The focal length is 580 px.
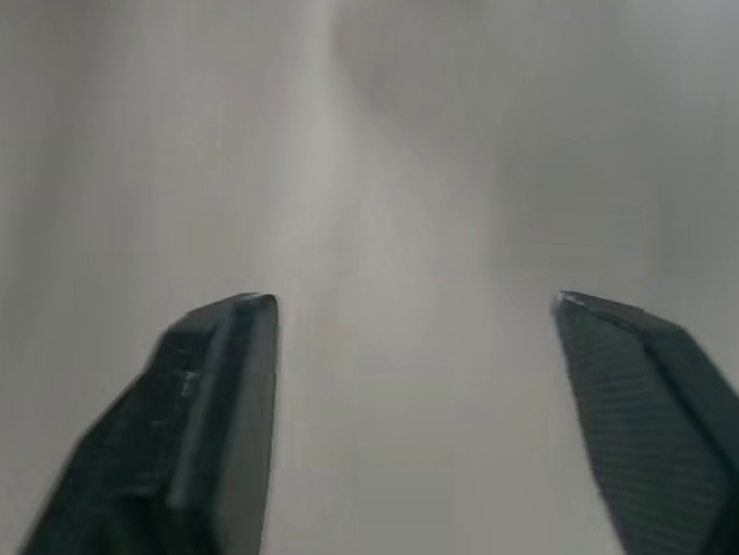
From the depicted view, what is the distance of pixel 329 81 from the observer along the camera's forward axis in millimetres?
211

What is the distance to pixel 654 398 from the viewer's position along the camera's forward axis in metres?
0.071

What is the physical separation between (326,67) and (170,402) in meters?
0.174

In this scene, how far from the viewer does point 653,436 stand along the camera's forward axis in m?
0.072

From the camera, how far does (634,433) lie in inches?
2.99

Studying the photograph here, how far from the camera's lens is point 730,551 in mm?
62

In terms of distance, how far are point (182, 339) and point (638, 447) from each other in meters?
0.060

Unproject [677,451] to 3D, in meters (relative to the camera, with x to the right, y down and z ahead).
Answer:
(0.035, 0.020, 0.067)

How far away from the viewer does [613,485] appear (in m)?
0.082

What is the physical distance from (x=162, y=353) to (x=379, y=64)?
0.172 meters

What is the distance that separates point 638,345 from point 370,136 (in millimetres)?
150

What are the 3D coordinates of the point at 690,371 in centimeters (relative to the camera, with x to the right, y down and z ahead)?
(3.9, 1.1, 7.0)

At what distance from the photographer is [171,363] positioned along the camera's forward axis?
0.069 m

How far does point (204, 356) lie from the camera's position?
0.070m

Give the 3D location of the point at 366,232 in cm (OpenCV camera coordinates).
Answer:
(-0.1, -1.5, 19.8)

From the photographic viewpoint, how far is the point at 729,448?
62mm
